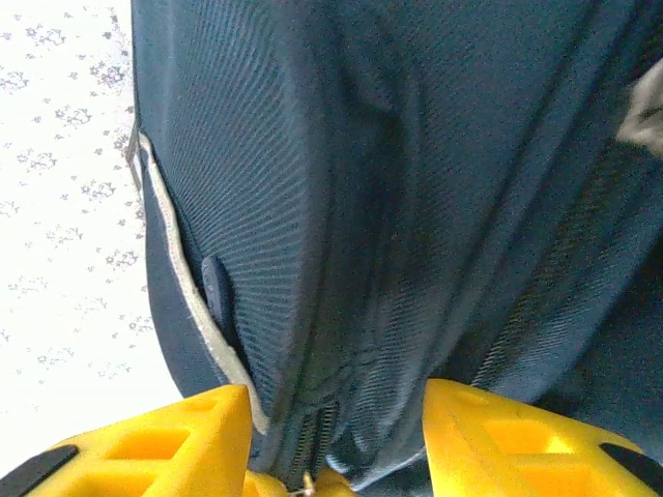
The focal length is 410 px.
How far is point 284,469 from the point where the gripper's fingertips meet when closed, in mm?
35

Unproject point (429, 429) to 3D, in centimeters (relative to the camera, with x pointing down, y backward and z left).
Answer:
(3.9, -8.8, -2.1)

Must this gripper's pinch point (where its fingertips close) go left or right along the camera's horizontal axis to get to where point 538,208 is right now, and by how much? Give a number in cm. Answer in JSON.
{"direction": "right", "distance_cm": 3.8}

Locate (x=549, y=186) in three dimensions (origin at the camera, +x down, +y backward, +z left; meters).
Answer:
(-0.012, -0.075, -0.040)

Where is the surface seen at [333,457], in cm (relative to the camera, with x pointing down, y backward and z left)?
(5.9, -11.5, 0.0)

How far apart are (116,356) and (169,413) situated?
68.5 cm

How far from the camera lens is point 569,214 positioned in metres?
0.078

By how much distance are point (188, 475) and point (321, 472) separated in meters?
0.070

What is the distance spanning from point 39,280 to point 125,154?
0.228m

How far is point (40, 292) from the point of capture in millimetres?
600

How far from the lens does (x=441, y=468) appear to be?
0.260 feet

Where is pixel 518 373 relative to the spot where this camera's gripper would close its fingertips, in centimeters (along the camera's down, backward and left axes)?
(-0.6, -0.3, -4.4)

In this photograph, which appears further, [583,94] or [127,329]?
[127,329]

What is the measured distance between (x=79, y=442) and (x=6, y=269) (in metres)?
0.667

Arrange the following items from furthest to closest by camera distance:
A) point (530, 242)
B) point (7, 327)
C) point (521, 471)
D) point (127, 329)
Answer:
point (127, 329) > point (7, 327) > point (530, 242) > point (521, 471)

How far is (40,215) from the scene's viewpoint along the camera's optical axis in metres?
0.597

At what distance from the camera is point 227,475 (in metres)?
0.075

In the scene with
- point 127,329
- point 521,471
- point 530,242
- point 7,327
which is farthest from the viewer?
point 127,329

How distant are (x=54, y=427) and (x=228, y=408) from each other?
2.344ft

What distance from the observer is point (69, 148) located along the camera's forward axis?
614 millimetres

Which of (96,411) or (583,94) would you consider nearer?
(583,94)

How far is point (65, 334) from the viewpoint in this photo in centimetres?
61.9

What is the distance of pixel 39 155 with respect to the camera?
0.594 m

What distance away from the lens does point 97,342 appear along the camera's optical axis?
0.644 metres

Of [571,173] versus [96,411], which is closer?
[571,173]

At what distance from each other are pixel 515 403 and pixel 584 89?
0.189 ft

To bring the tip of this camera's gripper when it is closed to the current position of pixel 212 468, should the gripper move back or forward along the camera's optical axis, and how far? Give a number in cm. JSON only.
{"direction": "back", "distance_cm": 2.6}
